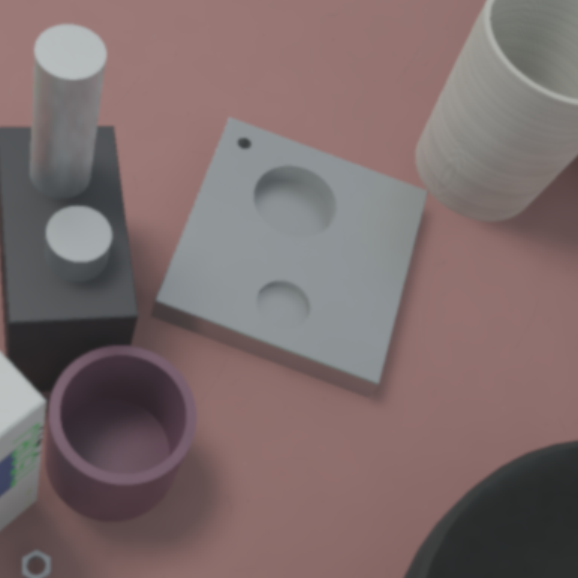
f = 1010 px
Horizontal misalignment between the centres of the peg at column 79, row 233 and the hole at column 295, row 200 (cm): 11.6
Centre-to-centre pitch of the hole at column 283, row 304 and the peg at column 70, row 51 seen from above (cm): 9.8
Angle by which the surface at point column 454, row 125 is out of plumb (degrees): 3
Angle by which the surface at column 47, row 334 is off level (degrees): 90
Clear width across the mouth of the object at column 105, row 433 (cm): 4.4
